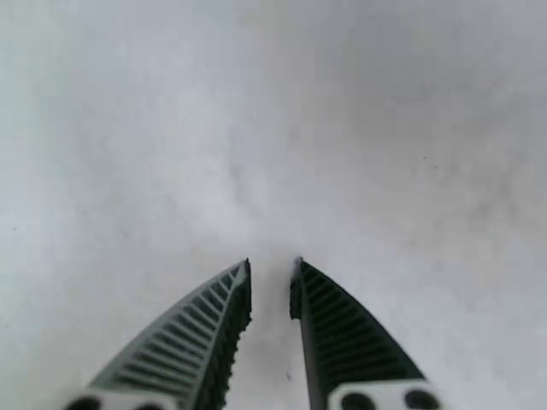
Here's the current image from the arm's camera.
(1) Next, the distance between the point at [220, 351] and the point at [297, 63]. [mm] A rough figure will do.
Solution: approximately 100 millimeters
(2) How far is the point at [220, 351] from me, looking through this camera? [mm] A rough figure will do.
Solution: approximately 103 millimeters
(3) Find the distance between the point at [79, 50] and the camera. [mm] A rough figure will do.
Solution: approximately 160 millimeters
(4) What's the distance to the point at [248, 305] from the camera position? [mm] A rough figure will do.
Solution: approximately 135 millimeters
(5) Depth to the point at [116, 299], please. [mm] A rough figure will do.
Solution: approximately 162 millimeters
